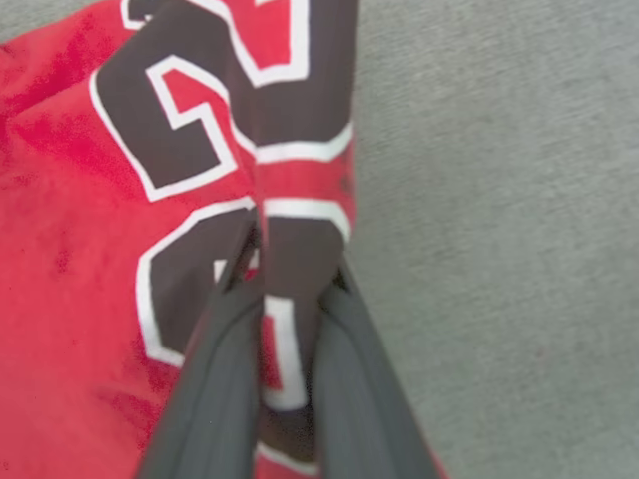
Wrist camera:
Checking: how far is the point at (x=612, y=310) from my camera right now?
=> 6.4 inches
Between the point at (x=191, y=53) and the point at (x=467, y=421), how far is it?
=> 5.4 inches
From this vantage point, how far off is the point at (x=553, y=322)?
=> 6.4 inches
